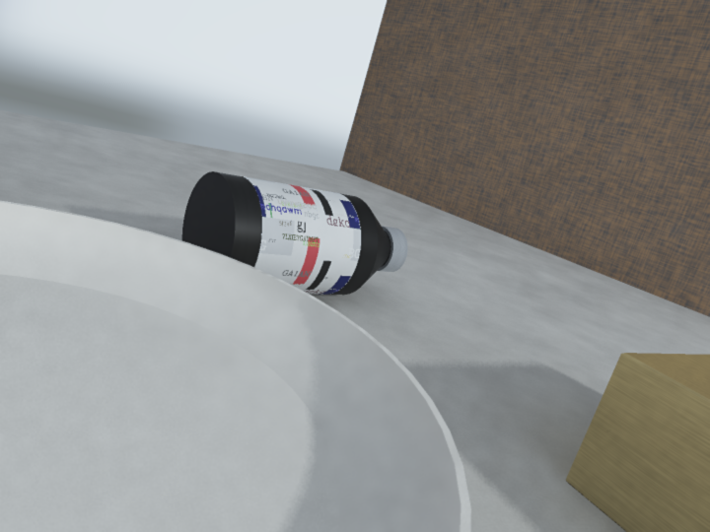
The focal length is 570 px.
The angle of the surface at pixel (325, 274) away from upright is 17 deg.
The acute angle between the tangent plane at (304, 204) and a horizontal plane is 35 deg.
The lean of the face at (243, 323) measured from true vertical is 61 deg.
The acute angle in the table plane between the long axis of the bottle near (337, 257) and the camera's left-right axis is 37 deg.
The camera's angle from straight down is 76 deg.
